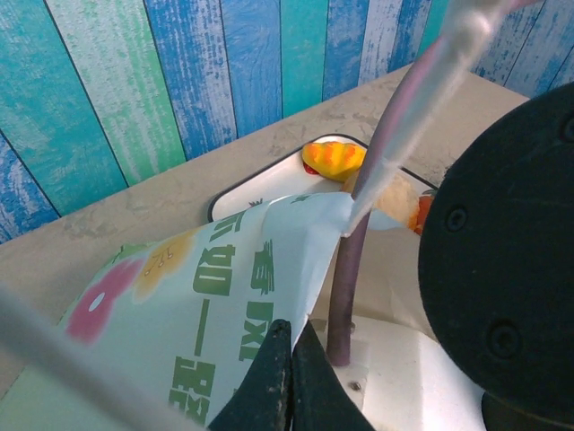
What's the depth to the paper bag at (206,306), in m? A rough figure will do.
0.15 metres

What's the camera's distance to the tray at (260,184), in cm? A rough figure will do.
49 centimetres

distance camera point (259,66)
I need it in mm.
534 millimetres

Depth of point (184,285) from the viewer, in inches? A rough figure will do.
7 inches

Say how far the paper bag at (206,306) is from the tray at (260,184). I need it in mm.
347 millimetres

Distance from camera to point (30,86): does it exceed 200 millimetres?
Yes

